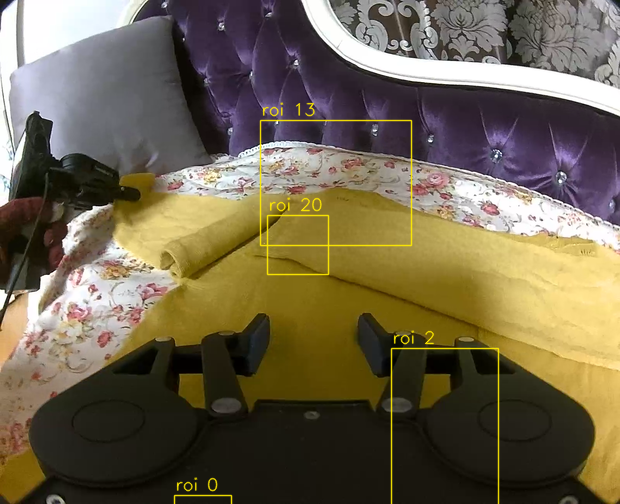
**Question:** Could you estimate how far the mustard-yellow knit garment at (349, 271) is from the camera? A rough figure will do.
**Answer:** 20 centimeters.

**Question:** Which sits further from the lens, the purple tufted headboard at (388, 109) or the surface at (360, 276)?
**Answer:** The purple tufted headboard at (388, 109).

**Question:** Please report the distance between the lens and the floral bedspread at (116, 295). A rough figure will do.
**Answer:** 20 centimeters.

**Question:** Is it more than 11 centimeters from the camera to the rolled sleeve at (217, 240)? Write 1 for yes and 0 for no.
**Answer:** 1

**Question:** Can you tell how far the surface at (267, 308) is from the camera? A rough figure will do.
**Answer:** 18 centimeters.

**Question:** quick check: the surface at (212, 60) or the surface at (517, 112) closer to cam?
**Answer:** The surface at (517, 112).

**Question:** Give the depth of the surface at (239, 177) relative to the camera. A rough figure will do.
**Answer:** 38 centimeters.

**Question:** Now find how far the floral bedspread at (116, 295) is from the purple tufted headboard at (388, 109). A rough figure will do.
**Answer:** 42 centimeters.

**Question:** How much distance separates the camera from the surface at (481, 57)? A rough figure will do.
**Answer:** 29 centimeters.

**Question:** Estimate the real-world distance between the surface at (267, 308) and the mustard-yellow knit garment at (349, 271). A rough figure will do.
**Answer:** 6 centimeters.

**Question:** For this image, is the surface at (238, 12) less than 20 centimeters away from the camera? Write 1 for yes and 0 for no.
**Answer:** 0

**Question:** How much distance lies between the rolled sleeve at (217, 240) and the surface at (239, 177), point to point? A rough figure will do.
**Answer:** 17 centimeters.

